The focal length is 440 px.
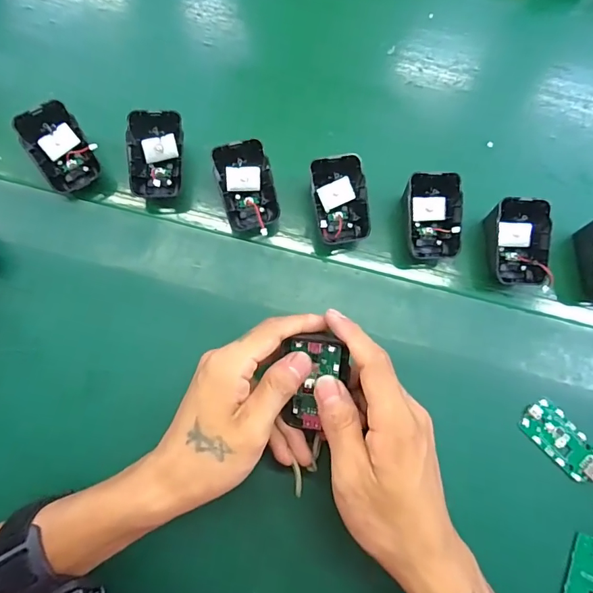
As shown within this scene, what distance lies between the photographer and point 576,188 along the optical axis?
0.405 metres

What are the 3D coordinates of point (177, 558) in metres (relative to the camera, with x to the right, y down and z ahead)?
(-0.079, 0.171, 0.299)

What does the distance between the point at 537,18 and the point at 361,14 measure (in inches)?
7.66

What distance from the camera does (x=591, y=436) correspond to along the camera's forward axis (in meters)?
0.351

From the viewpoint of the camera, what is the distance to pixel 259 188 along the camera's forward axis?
14.14 inches

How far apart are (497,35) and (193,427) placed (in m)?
0.520

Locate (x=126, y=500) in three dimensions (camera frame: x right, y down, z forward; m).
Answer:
(-0.096, 0.113, 0.252)

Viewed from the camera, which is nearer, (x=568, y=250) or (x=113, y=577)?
(x=113, y=577)

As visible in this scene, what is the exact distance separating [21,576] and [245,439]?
13.6 centimetres

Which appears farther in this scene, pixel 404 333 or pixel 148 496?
pixel 404 333

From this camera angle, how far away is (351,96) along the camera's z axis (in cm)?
53.0

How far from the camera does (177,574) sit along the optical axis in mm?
298

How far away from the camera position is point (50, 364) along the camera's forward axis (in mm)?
348

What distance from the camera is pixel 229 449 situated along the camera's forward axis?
0.842 feet

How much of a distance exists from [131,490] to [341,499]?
120 mm

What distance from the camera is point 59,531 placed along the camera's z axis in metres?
0.249

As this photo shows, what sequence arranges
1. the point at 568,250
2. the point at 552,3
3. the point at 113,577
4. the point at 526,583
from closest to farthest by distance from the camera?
the point at 113,577 < the point at 526,583 < the point at 568,250 < the point at 552,3

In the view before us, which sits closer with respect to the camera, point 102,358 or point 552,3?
point 102,358

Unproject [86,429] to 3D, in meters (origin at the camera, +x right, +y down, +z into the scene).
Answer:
(-0.170, 0.105, 0.355)

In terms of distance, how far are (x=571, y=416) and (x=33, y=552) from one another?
373 millimetres

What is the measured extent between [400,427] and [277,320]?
0.095 meters

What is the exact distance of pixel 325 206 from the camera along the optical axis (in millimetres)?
357

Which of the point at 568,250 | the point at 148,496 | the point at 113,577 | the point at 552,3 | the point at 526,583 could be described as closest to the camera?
the point at 148,496
